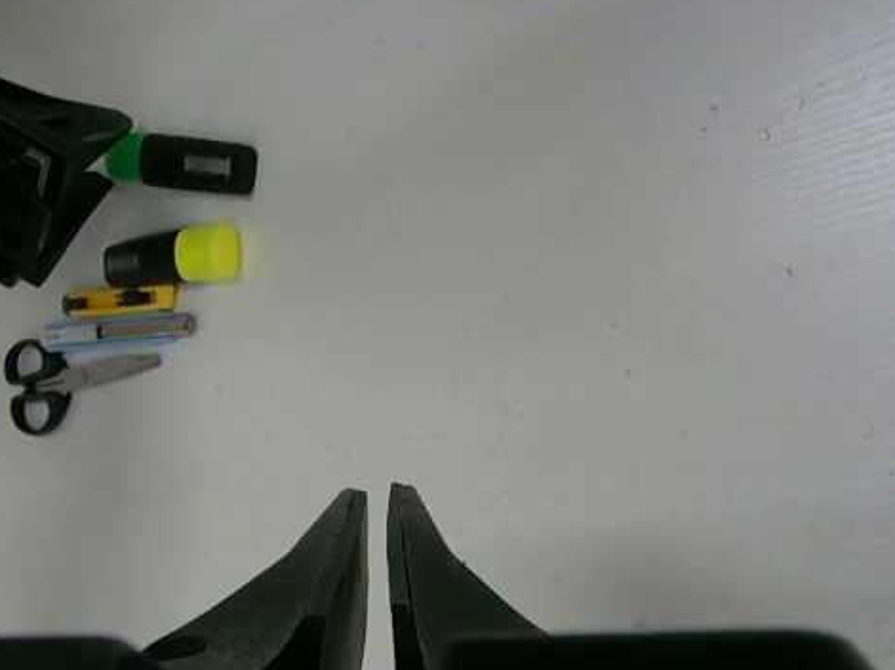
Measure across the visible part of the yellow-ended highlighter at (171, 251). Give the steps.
Actual span ≈ 2.6 cm
Endpoints: (169, 231), (176, 282)
Apparent span = √((176 - 169)² + (282 - 231)²) = 51 px
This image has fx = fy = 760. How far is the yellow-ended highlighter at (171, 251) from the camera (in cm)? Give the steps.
Depth = focal length · actual span / apparent span = 760 · 2.6 / 51 = 38.7 cm
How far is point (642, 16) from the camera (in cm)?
25.4
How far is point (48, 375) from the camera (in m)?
0.48
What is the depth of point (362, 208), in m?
0.33
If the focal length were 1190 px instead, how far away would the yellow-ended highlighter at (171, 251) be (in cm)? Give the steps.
Depth = focal length · actual span / apparent span = 1190 · 2.6 / 51 = 60.7 cm
